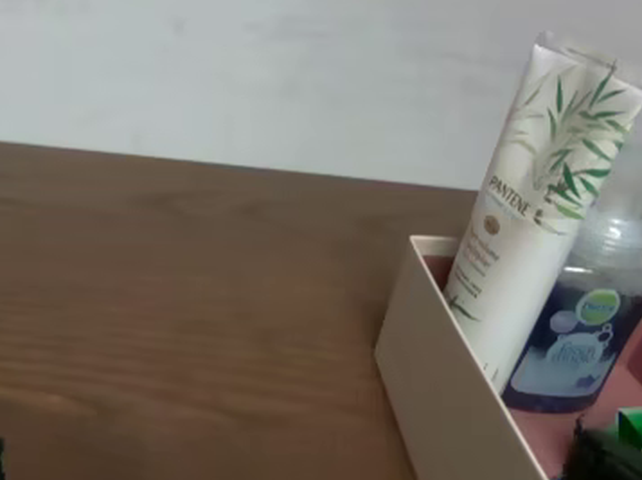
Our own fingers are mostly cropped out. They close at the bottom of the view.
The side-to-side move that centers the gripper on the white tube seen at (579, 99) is 13 centimetres right.
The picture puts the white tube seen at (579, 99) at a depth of 25 centimetres.
